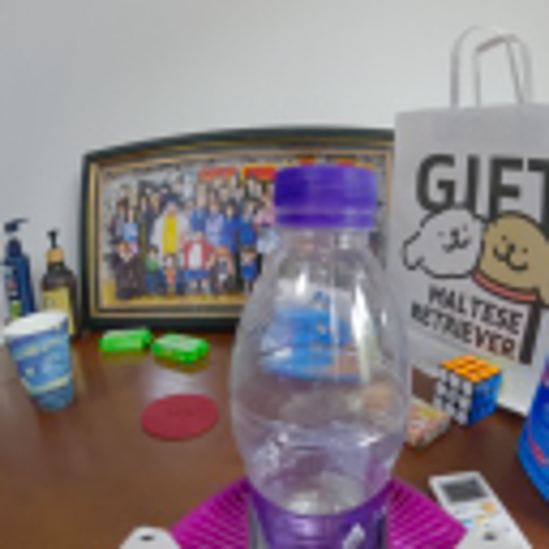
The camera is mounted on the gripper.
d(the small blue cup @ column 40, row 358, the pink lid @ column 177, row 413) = 17.6 cm
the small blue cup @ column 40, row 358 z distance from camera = 35.7 cm
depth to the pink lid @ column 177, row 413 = 38.5 cm
